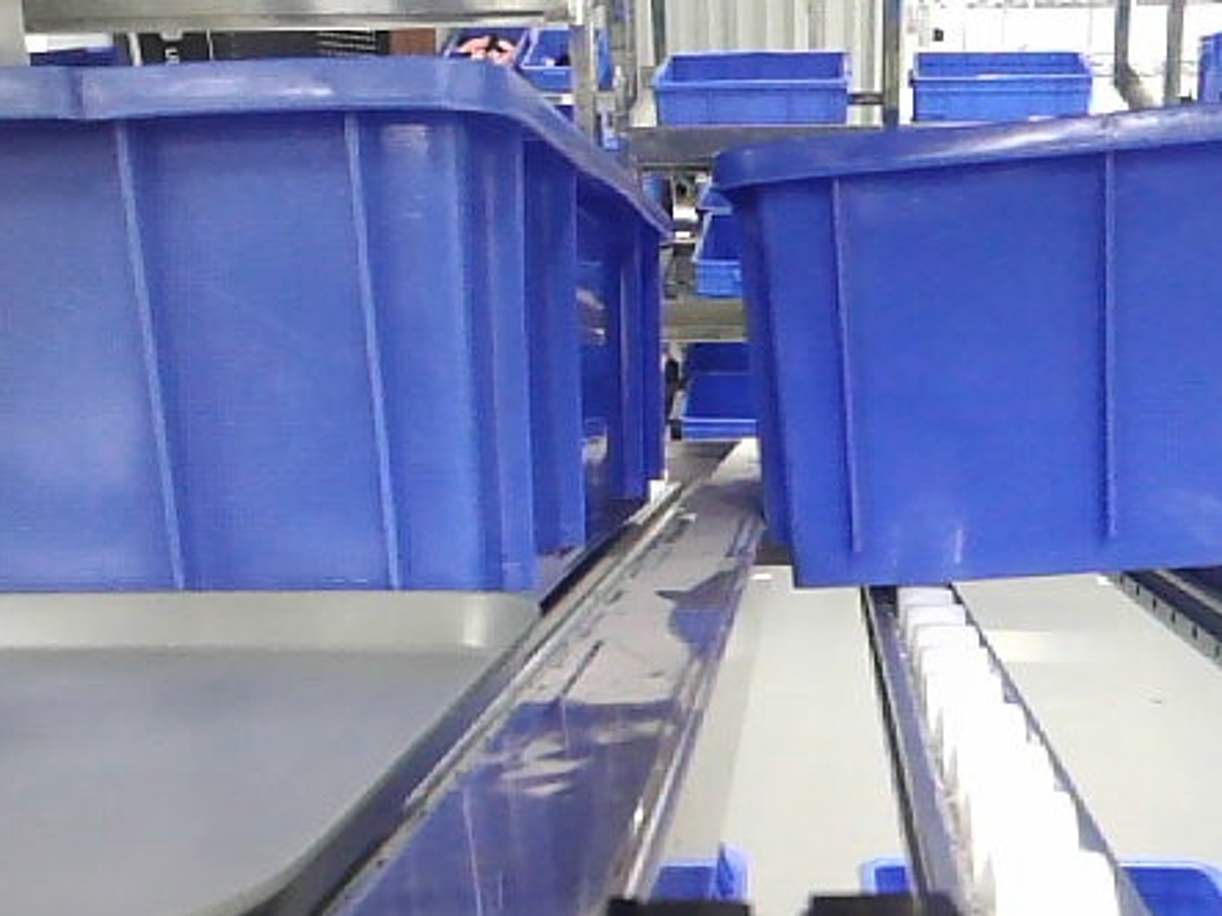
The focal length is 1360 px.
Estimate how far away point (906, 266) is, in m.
0.51
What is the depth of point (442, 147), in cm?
39.3
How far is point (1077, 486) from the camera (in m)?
0.53
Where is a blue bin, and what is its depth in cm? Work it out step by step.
Position in the image: (233, 324)
Edge pixels: (272, 62), (275, 586)
Apparent size = √((275 − 272)² + (586 − 62)²) = 524 px
True size ≈ 15.3 cm
Depth = focal length × true size / apparent size = 1360 × 15.3 / 524 = 39.7 cm
